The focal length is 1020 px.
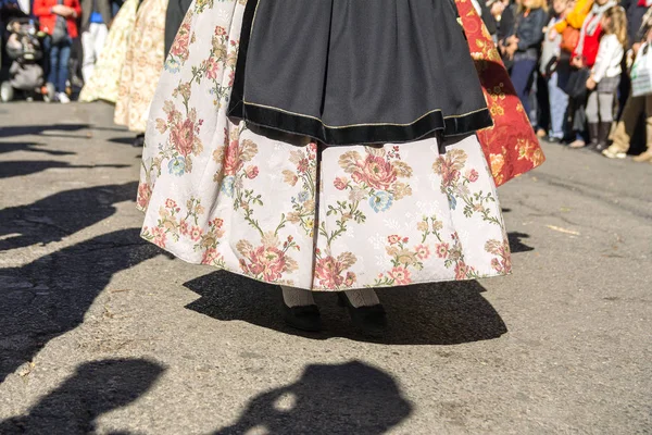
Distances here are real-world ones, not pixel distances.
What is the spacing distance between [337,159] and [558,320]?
116cm

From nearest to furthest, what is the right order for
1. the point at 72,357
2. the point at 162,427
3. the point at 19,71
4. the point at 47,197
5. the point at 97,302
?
the point at 162,427 < the point at 72,357 < the point at 97,302 < the point at 47,197 < the point at 19,71

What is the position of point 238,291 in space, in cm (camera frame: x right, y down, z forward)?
(-34, 29, 395)

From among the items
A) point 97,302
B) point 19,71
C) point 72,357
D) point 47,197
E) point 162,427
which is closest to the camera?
point 162,427

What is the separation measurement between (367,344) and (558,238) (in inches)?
95.5

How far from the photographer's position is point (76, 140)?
938cm

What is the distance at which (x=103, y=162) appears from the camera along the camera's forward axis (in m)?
7.80

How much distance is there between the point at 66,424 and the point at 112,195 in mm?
3796

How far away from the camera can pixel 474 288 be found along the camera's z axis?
13.8ft

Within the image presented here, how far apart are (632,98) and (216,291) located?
7.75 m

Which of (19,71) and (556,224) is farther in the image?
(19,71)

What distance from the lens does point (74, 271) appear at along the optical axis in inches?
162

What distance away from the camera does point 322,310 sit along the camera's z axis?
3770 millimetres

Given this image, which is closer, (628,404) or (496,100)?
(628,404)

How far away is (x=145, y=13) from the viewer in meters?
7.28

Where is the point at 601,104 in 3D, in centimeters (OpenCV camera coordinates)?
(293, -120, 1080)

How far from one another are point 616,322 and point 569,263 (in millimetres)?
1081

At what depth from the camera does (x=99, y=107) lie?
14.5 m

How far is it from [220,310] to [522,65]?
9326mm

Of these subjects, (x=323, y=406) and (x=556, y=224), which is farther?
(x=556, y=224)

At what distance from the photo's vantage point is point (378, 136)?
3125mm

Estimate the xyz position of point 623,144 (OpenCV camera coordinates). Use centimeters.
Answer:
(314, -77, 1073)

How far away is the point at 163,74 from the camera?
11.6 feet
